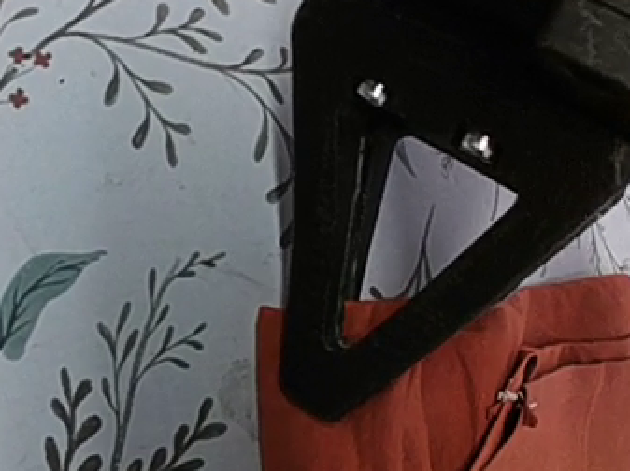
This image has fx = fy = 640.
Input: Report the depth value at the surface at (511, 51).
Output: around 0.098 metres
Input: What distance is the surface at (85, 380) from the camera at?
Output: around 0.114 metres
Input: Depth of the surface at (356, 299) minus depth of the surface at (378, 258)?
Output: around -0.025 metres
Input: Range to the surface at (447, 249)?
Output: around 0.184 metres
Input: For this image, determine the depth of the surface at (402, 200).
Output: around 0.177 metres
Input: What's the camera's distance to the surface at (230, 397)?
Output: around 0.132 metres
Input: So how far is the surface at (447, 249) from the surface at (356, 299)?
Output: around 0.053 metres
